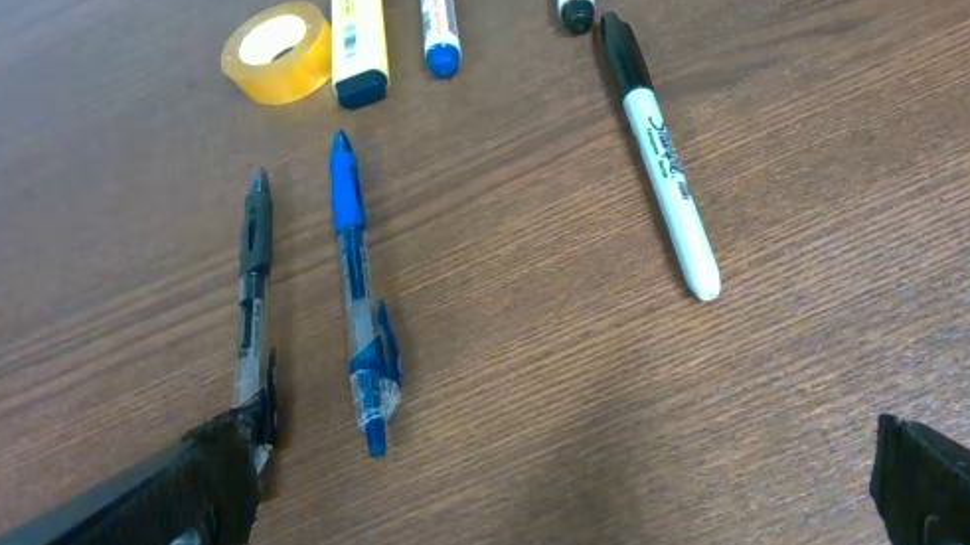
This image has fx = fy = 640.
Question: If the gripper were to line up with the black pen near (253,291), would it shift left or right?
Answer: Left.

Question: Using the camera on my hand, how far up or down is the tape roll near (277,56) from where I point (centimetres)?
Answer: Up: 1.4 cm.

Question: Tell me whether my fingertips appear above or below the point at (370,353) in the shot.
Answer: Below.

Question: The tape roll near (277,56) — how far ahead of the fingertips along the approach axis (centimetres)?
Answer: 24.1 cm.

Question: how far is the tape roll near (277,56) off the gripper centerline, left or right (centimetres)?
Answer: Left: 14.4 cm.

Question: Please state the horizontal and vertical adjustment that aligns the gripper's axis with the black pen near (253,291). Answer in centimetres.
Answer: Left: 12.4 cm, down: 5.8 cm.

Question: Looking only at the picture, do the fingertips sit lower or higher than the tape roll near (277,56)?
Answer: Lower.

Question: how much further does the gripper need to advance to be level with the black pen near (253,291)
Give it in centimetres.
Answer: 14.1 cm.

